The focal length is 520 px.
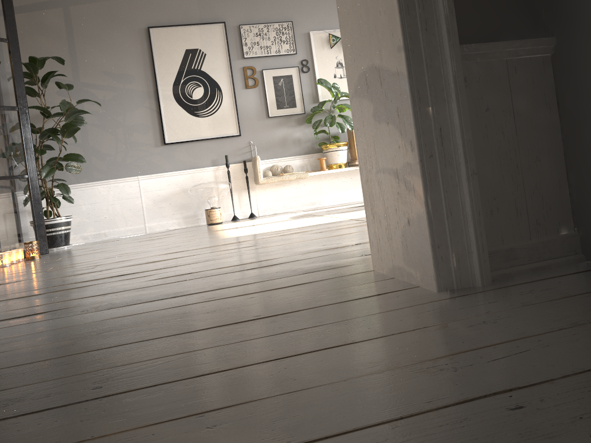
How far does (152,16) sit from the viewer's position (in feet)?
17.4

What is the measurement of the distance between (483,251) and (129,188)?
4.62m

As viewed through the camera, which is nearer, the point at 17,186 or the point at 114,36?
the point at 17,186

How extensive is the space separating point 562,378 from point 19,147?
4.36m

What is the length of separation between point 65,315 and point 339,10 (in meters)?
1.28

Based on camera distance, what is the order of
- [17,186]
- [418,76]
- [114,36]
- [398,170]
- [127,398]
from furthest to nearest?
1. [114,36]
2. [17,186]
3. [398,170]
4. [418,76]
5. [127,398]

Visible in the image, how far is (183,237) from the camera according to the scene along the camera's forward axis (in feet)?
13.6

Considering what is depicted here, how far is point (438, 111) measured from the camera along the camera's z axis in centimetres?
124

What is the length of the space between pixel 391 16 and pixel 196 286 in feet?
3.56

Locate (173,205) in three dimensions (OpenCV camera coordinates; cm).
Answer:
(-127, -16, 544)

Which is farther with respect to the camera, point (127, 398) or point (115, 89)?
point (115, 89)

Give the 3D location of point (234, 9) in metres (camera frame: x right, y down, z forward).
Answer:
(-0.66, -2.30, 5.49)

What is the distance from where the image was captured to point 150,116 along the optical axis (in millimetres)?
5344

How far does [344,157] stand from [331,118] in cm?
45

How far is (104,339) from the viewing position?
1.27 meters

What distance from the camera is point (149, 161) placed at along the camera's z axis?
5.36m

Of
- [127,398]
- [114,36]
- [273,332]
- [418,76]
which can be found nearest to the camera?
[127,398]

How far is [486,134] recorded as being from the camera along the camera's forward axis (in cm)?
133

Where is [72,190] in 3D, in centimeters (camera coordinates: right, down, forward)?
(-224, -32, 521)

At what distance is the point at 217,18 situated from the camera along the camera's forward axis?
5451 mm

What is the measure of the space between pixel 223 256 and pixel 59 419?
1754mm

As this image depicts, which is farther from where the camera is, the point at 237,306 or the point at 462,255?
the point at 237,306

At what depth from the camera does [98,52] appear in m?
5.20
